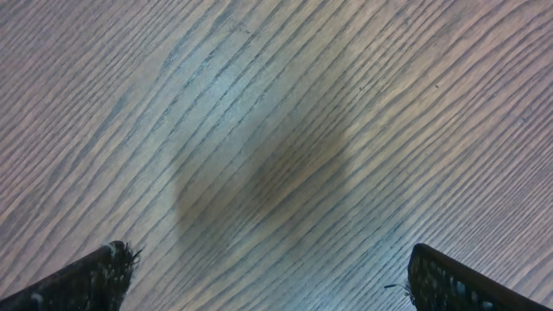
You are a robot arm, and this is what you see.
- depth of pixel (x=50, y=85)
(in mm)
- Around 179 mm
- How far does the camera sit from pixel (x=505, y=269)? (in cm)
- Around 19.9 cm
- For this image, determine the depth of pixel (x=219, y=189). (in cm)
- Around 18.8 cm
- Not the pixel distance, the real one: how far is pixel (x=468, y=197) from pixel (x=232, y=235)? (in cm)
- Around 16.7 cm
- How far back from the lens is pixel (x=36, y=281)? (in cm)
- Around 18.8 cm
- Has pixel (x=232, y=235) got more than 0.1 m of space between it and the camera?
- Yep
